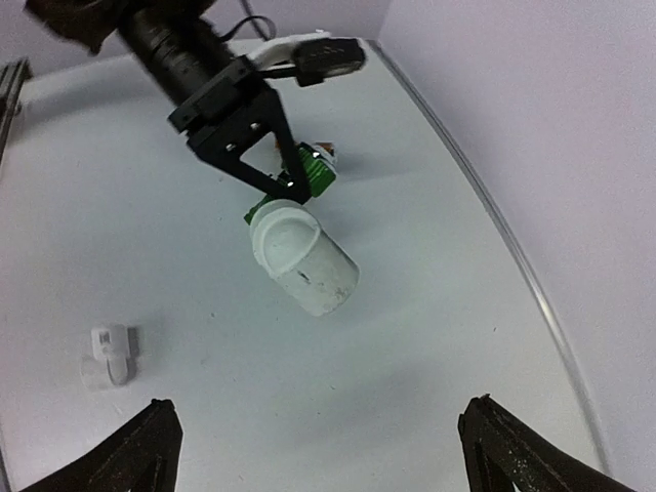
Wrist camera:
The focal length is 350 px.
Q: So how far away from us is the spot at (62,37) in this picture? Answer in mm. Answer in a sentence.
A: The spot at (62,37) appears at a camera distance of 180 mm.
Q: Which one is more distant from the lens: the spot at (579,172) or the spot at (405,164)? Answer in a sentence.
A: Out of the spot at (579,172) and the spot at (405,164), the one further from the camera is the spot at (405,164).
Q: Depth of the spot at (173,134) from the viewer? Answer in mm. Answer in a sentence.
A: The camera sees the spot at (173,134) at a depth of 448 mm.
Q: In this photo, does the spot at (260,304) lie less than 600 mm from the point the shot was taken from?
A: yep
Q: Tell me by how much the spot at (397,116) is farther from the camera than the spot at (162,71). Answer in mm. Answer in a sentence.
A: The extra depth of the spot at (397,116) over the spot at (162,71) is 353 mm.
